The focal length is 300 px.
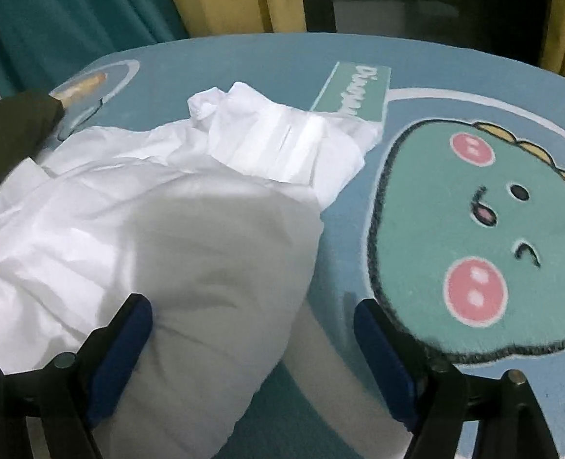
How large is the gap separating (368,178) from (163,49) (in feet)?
1.478

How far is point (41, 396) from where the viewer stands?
0.153 ft

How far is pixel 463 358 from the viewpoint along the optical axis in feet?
0.335

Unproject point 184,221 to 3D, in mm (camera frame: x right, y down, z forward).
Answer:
(-44, -3, 129)

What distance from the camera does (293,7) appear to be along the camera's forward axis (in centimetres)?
37.6

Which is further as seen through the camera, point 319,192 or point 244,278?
point 319,192

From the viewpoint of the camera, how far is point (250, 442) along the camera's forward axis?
0.095 m

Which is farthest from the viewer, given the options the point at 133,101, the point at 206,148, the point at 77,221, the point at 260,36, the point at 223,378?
the point at 260,36

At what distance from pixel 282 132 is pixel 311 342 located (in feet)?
0.374

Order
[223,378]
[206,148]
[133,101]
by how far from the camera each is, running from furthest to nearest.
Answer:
[133,101] → [206,148] → [223,378]

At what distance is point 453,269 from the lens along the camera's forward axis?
0.421 feet

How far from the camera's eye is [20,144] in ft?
0.774

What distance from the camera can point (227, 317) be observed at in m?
0.112

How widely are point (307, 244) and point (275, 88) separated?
0.627 ft

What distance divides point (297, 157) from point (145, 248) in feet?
0.311

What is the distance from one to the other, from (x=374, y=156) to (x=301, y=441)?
0.543 feet

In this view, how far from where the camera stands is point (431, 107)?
0.215m

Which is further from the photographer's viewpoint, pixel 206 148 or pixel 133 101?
pixel 133 101

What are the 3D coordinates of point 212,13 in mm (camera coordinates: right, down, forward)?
(-117, -388, 420)

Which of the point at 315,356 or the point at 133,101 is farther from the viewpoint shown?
the point at 133,101

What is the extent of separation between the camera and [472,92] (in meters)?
0.227

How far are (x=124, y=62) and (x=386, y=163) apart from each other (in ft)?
1.627

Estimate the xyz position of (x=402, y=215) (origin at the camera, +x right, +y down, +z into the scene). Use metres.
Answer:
(0.065, -0.007, 0.153)
